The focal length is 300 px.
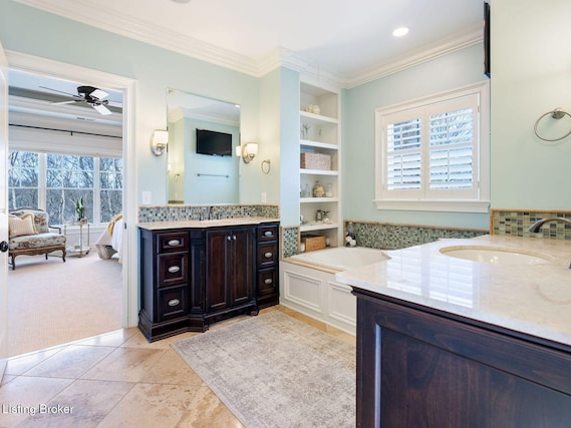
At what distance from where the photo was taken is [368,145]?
381 cm

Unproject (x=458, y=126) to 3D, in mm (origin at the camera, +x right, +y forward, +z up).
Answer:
(1739, 3040, 880)

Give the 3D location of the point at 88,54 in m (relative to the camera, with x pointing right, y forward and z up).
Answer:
(-1.67, 2.53, 1.35)

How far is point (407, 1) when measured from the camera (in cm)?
243

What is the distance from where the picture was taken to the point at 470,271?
1.03m

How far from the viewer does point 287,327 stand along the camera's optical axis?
2787 mm

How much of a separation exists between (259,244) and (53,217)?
539 centimetres

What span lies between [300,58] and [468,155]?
207 cm

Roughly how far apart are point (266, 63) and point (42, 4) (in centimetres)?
202

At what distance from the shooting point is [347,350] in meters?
2.36

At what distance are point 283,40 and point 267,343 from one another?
9.52ft

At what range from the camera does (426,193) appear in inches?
129

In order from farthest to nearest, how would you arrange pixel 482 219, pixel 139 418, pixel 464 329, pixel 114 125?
1. pixel 114 125
2. pixel 482 219
3. pixel 139 418
4. pixel 464 329

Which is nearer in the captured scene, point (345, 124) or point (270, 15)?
point (270, 15)

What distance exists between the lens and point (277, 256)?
132 inches

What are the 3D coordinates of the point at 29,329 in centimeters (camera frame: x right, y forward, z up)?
(-230, 268, -104)

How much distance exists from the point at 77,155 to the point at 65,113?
3.76 feet

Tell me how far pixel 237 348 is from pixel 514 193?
87.2 inches

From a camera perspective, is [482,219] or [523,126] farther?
[482,219]

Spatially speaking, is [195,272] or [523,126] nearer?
[523,126]

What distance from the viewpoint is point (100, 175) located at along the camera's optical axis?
6529mm

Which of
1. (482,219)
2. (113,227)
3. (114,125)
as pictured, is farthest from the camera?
(114,125)

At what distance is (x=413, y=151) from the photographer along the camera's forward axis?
3.38 metres
